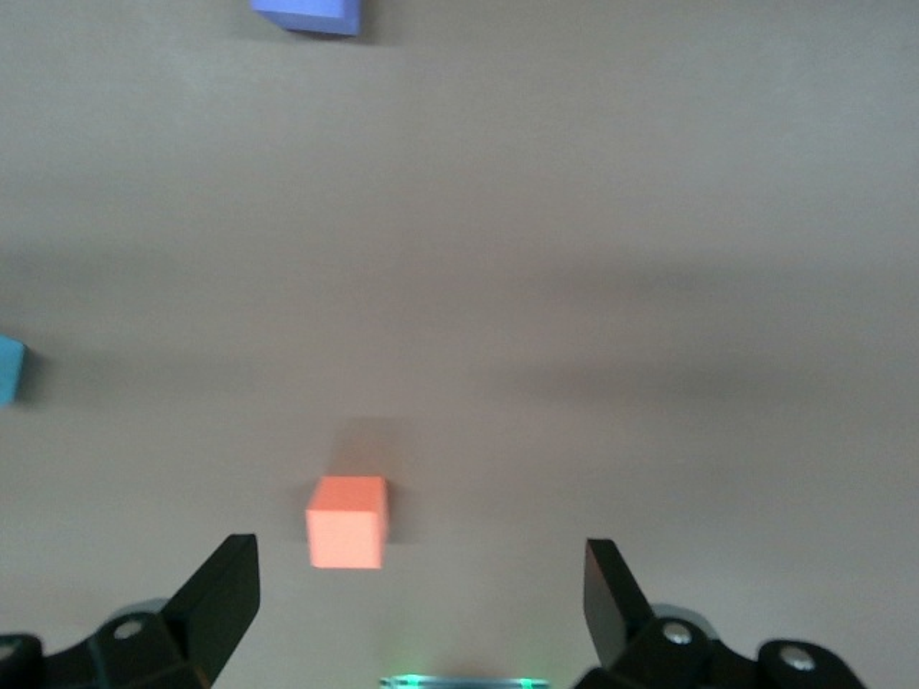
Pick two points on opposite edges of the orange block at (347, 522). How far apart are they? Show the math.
Real size ~ 8.7 cm
Edge pixels: (347, 475), (347, 569)
Size in pixels = 569 - 475 = 94 px
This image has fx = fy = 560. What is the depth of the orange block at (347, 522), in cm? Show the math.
Distance = focal length * real size / size in pixels = 560 * 8.7 / 94 = 51.8 cm
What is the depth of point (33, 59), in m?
0.43
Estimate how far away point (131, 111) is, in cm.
43.9
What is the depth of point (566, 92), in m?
0.44
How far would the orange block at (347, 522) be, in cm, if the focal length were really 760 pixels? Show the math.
Distance = focal length * real size / size in pixels = 760 * 8.7 / 94 = 70.3 cm
